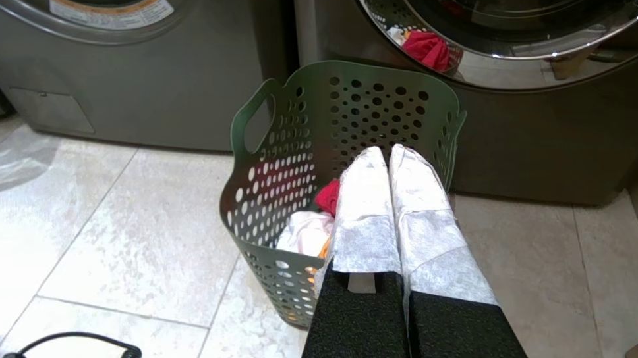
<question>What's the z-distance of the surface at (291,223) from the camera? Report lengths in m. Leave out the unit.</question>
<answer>0.735</answer>
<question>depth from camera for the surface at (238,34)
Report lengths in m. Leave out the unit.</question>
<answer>0.769</answer>
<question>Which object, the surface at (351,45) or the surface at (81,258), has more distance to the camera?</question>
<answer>surface at (81,258)</answer>
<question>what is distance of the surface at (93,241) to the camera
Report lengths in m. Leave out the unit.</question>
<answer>0.880</answer>
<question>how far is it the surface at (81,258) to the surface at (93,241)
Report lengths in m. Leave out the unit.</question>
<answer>0.040</answer>
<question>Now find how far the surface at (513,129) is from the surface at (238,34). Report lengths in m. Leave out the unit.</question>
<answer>0.520</answer>
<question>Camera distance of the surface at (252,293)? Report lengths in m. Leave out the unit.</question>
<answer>0.786</answer>
